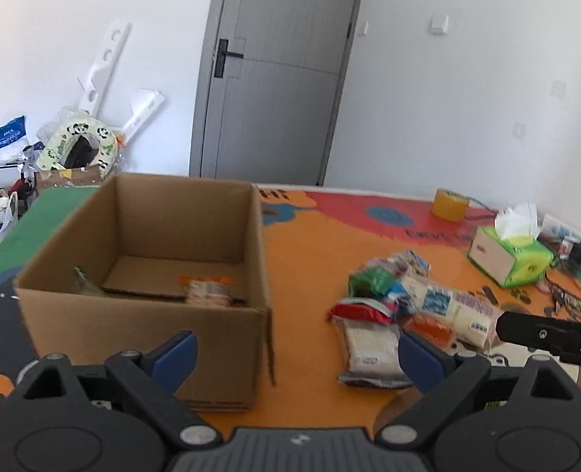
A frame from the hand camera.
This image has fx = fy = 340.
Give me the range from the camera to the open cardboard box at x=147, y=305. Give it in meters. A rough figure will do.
about 0.16 m
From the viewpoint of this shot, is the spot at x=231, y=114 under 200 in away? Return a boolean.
true
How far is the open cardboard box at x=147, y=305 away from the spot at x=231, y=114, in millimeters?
about 1901 mm
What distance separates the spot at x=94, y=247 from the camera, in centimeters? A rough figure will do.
about 27 cm
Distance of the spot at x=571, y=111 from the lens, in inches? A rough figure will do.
about 26 in
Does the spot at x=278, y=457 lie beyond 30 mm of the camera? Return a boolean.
true
